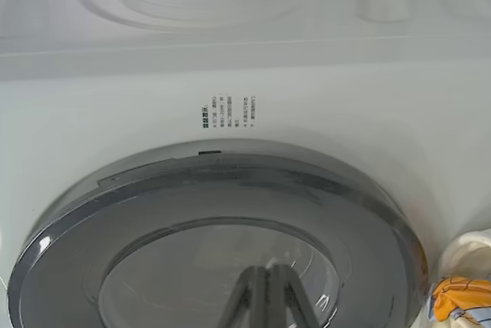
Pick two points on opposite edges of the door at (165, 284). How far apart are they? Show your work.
Real size ≈ 44.4 cm
Edge pixels: (11, 316), (415, 235)
Size in the image = √((415 - 11)² + (316 - 235)²) = 412 px
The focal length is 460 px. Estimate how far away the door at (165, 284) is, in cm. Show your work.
Depth = focal length × real size / size in the image = 460 × 44.4 / 412 = 49.6 cm
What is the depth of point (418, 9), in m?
0.495
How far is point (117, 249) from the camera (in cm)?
47.6
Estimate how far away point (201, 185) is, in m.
0.412
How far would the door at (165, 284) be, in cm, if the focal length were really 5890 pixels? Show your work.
Depth = focal length × real size / size in the image = 5890 × 44.4 / 412 = 634.7 cm
